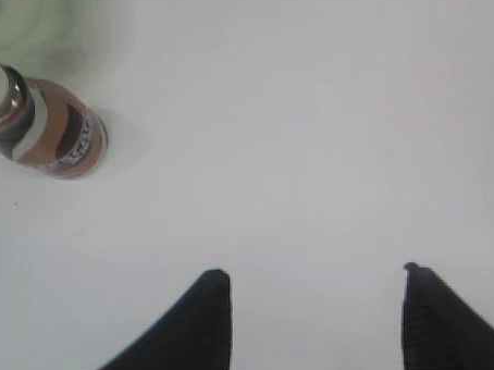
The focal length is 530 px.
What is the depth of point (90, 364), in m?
0.400
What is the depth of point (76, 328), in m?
0.403
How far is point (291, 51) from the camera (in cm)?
45.0
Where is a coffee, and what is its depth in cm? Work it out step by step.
Pixel: (40, 124)
Edge pixels: (9, 159), (40, 80)
Size in the image = √((40 − 9)² + (159 − 80)²) = 85 px
Actual size ≈ 5.2 cm
Distance = focal length × actual size ÷ size in the image = 530 × 5.2 ÷ 85 = 32.4 cm
